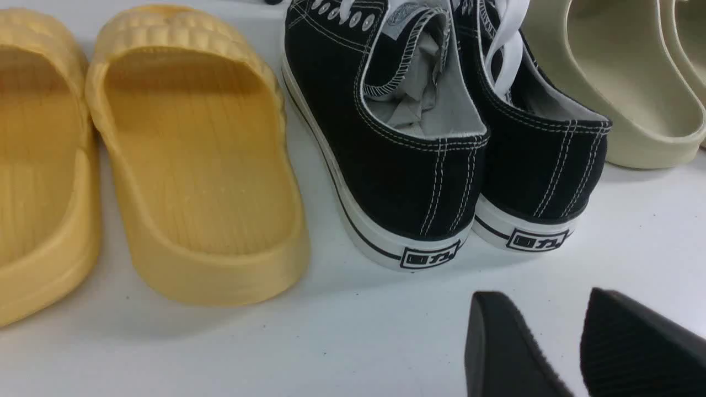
camera-to-spot at <116, 284> distance ... 9.3 inches
depth at the spot at <454, 61> ... 10.7 inches
the spot at <390, 73> distance from lens ... 10.6 inches
camera depth of the spot at <346, 349> ... 8.9 inches
which farther the spot at <25, 314> vs the spot at <589, 265> ... the spot at <589, 265>
depth at the spot at <348, 180> ... 10.2 inches
